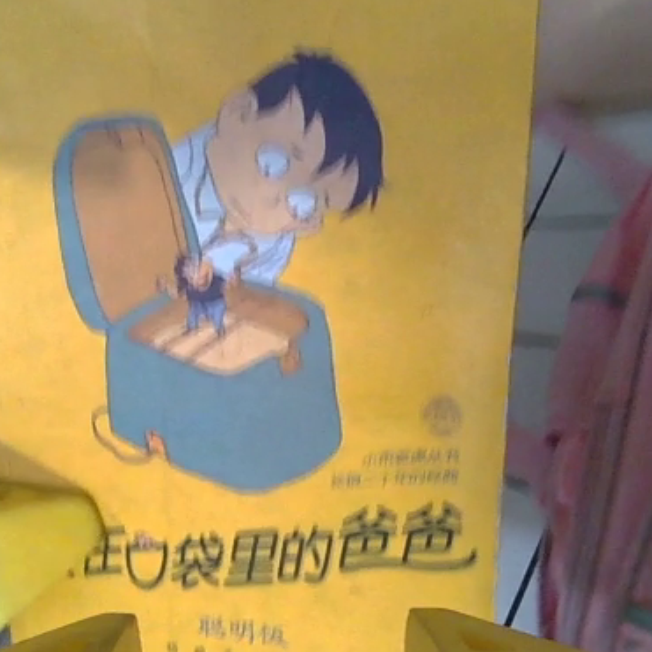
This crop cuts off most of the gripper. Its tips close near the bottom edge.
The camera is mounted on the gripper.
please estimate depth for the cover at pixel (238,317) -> 17.4 centimetres.
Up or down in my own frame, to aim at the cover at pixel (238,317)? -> Up.
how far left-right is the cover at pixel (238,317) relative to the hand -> Left 0.7 centimetres.
